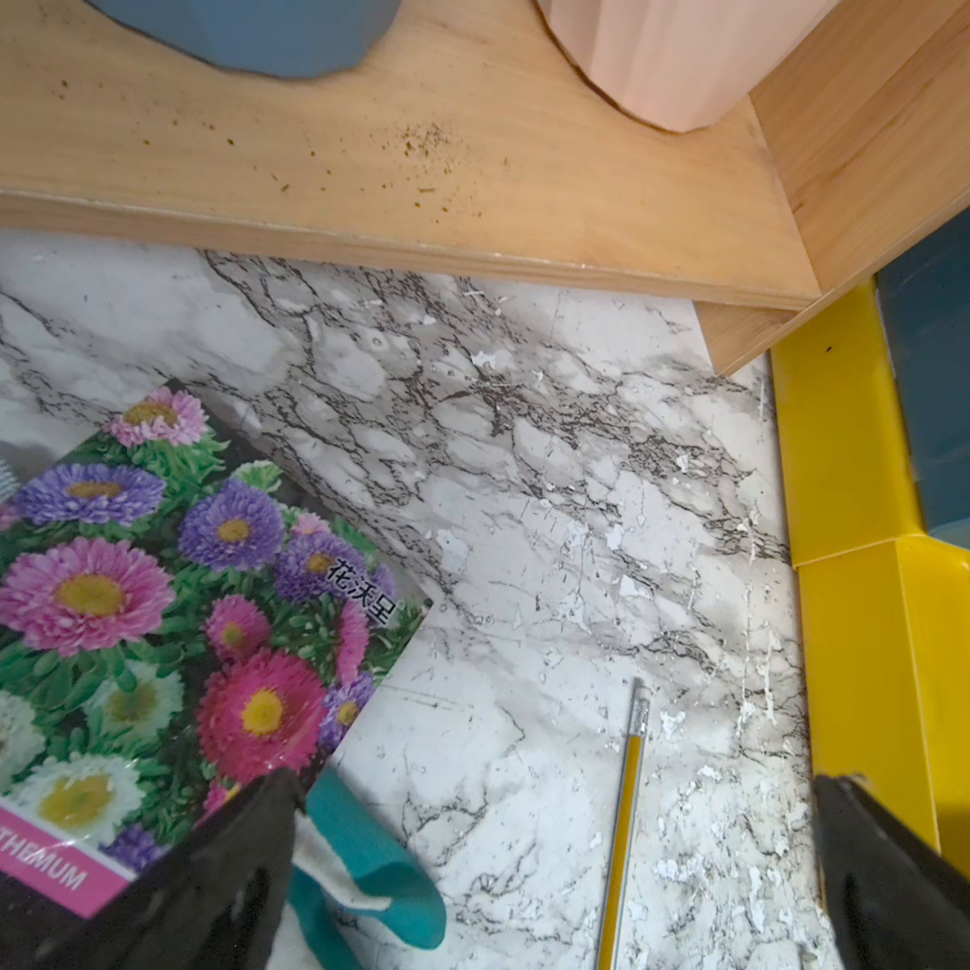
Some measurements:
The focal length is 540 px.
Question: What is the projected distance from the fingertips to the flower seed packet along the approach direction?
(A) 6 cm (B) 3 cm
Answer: A

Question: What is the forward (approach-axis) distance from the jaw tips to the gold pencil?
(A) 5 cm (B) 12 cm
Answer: B

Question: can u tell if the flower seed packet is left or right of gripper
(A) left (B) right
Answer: A

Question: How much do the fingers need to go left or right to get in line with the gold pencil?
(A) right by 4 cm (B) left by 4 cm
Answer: A

